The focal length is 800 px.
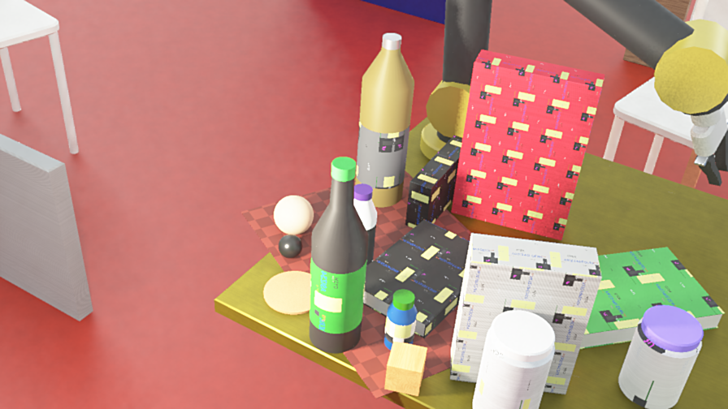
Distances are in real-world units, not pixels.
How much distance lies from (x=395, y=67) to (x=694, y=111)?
470 mm

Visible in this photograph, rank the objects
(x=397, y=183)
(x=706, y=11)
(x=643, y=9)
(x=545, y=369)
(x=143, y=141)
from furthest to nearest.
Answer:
(x=143, y=141) → (x=706, y=11) → (x=397, y=183) → (x=643, y=9) → (x=545, y=369)

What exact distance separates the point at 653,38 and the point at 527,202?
33.5cm

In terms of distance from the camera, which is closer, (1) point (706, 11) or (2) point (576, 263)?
(2) point (576, 263)

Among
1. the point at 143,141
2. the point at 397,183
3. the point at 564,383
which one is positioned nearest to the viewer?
the point at 564,383

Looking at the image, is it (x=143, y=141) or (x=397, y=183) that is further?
(x=143, y=141)

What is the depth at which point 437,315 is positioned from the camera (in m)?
1.182

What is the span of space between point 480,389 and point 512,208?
1.441 ft

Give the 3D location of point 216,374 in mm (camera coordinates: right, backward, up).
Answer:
(-356, -1920, -411)

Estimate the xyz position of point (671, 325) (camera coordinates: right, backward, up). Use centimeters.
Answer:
(40.4, -104.5, -16.0)

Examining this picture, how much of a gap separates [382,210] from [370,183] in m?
0.055

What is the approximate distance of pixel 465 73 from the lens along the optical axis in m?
1.470

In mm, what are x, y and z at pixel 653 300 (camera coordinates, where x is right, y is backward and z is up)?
(448, -1230, -149)

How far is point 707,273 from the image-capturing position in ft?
4.404

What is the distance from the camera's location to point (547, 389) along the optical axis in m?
1.104

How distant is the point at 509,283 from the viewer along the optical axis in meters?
1.001

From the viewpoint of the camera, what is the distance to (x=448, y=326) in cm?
120.0

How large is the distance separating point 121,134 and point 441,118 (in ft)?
5.264

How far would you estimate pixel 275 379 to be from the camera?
191.8 centimetres

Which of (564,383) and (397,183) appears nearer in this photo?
(564,383)

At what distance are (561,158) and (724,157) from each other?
1.062 ft

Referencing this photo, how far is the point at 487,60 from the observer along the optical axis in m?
1.270

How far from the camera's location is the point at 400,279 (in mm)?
1237
